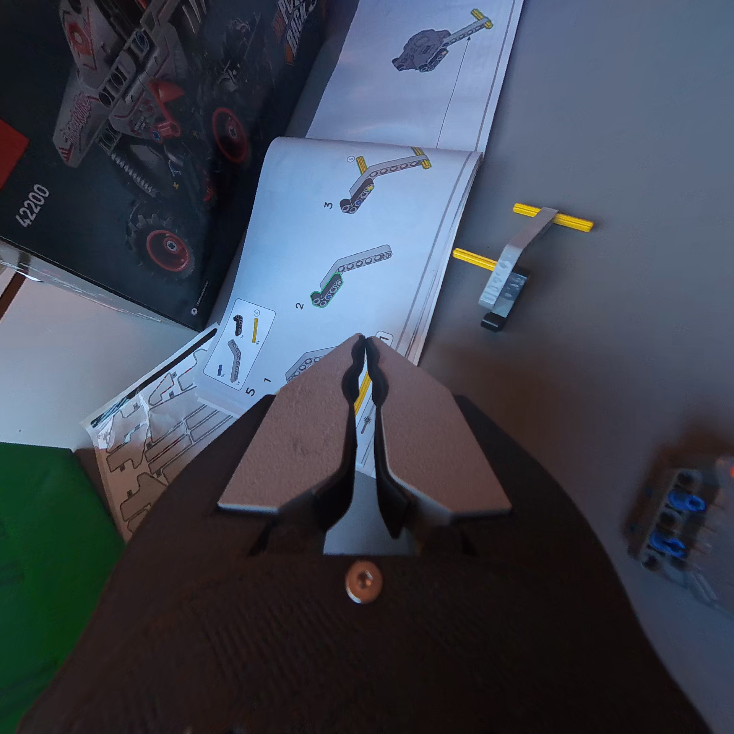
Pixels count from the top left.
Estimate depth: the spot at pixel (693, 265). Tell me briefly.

14 cm, roughly.

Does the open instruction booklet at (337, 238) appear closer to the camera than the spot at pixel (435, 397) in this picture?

Nope.

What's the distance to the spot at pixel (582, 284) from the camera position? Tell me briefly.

About 15 cm.

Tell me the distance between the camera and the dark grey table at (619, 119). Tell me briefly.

17 cm, roughly.

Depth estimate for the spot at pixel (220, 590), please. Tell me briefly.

5 cm.

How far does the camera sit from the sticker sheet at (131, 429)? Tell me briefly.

I'd say 20 cm.

